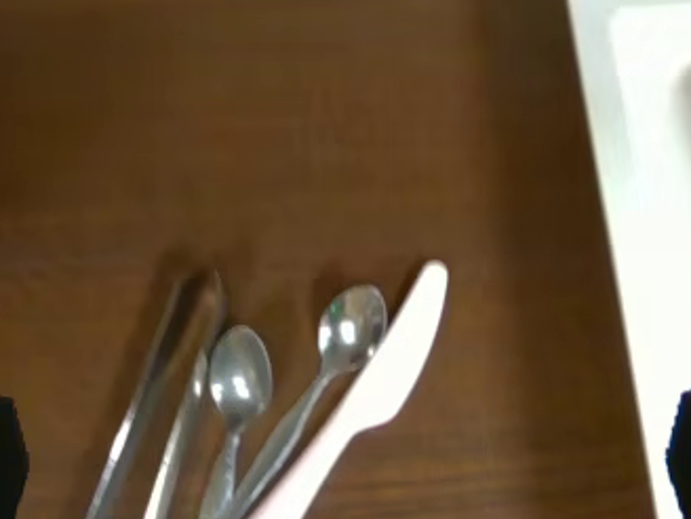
[request] Splitting the picture with one vertical line so the white plastic knife at (x=376, y=397) and the spoon at (x=239, y=361) land on different sides, which side gets the white plastic knife at (x=376, y=397): left or right?
[reply] right
[request] Scanning the photo from its left edge to its right, does the centre come before or after the spoon at (x=239, y=361)?
[reply] after
